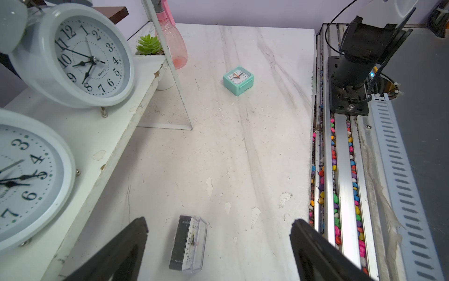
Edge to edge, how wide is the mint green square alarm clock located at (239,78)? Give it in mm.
71 millimetres
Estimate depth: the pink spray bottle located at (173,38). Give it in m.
0.462 metres
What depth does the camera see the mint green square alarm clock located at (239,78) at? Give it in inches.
16.2 inches
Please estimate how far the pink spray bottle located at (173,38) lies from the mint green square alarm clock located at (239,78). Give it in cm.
23.1 centimetres
